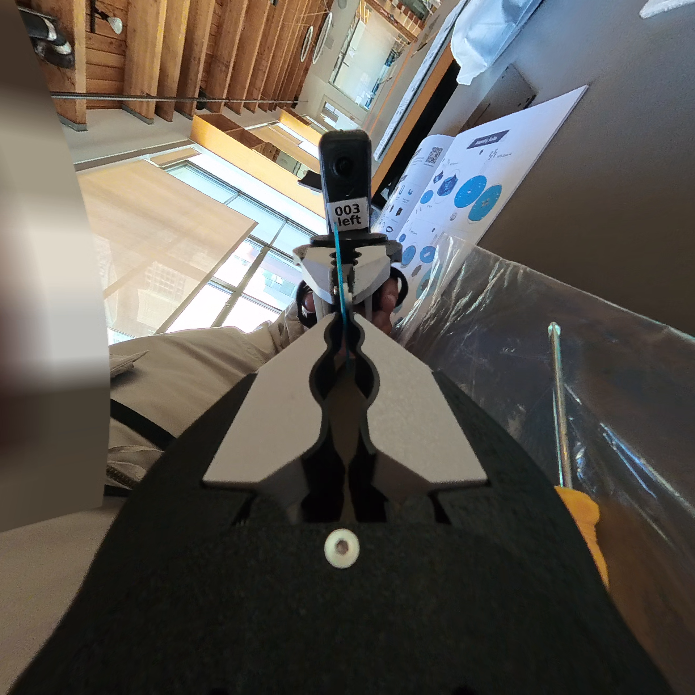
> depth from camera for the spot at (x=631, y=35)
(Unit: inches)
About 7.2 in.
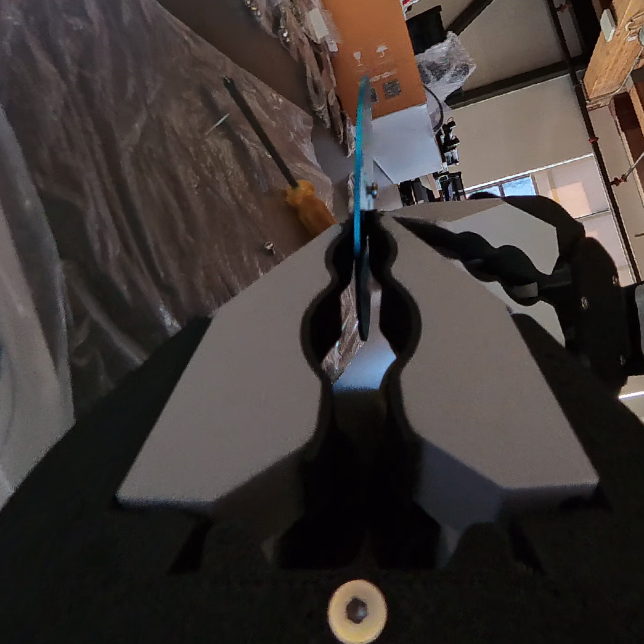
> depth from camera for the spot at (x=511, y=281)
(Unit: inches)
About 8.0 in.
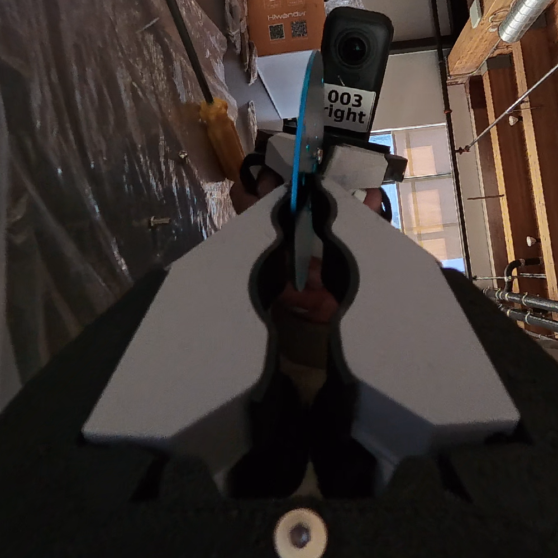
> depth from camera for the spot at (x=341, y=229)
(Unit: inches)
About 4.2 in.
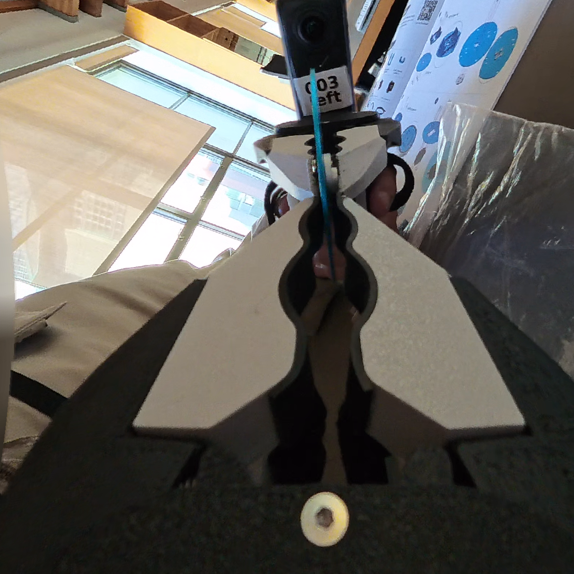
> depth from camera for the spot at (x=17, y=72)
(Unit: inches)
About 116.8 in.
